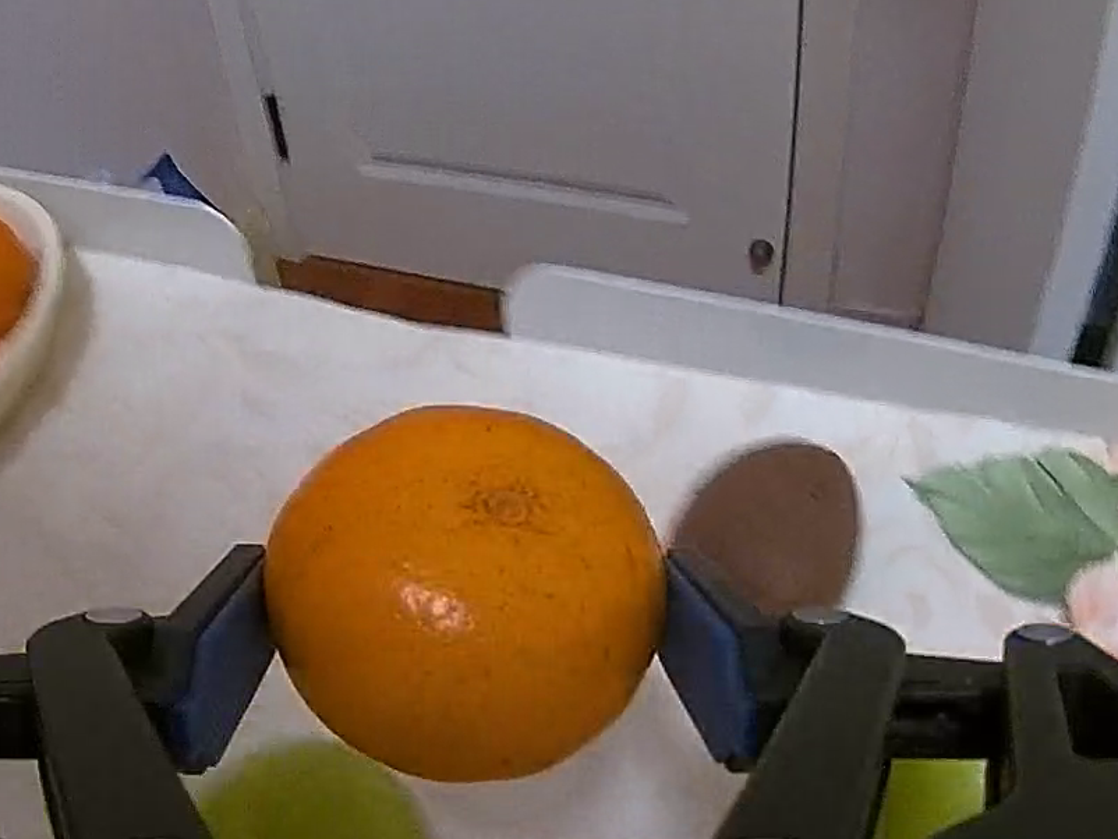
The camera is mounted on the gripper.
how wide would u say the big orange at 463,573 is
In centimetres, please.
4.9 cm
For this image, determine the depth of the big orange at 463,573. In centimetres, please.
11.6 cm
